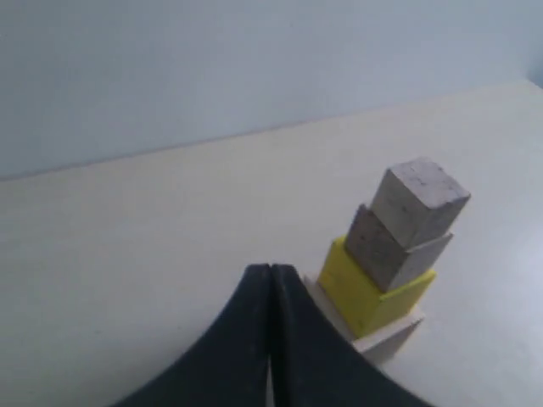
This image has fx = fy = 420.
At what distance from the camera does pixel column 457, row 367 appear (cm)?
It's 43.3cm away.
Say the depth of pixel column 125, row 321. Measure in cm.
Roughly 41.3cm from the viewpoint.
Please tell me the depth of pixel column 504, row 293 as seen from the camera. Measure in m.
0.511m from the camera.
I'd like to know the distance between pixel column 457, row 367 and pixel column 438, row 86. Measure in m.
My estimate is 0.542m.
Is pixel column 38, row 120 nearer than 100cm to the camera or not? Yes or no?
Yes.
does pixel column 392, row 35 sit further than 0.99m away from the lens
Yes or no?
No.
